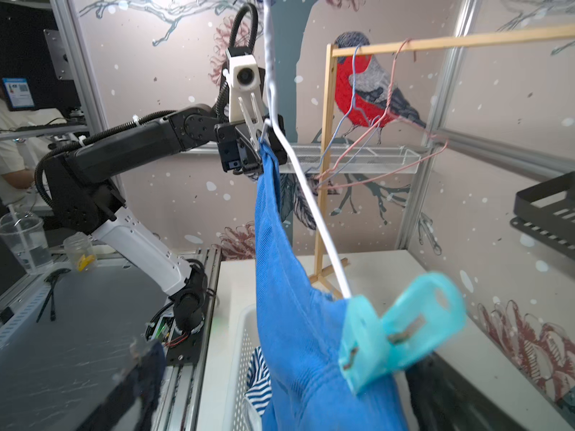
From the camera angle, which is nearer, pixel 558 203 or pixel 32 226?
pixel 558 203

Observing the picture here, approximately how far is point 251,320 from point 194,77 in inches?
24.04

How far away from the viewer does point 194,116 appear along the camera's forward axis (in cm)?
36.8

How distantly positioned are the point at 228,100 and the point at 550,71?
687 millimetres

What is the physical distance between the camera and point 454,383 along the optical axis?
0.070 m

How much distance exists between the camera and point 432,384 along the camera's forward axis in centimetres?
7.8

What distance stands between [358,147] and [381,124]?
114mm

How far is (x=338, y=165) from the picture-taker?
0.743m

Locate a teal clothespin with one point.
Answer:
[396, 332]

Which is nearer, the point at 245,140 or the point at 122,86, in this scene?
the point at 245,140

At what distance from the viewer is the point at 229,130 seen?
331 millimetres

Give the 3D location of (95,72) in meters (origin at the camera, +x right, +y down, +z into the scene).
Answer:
(-0.505, -0.353, 0.622)

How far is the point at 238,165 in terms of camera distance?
37.1cm

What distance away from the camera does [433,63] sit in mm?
737

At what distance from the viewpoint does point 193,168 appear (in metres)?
0.767

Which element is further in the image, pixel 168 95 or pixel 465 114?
pixel 465 114

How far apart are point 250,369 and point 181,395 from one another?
0.520 ft

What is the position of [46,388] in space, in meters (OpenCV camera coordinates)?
(-0.484, 0.324, 0.479)
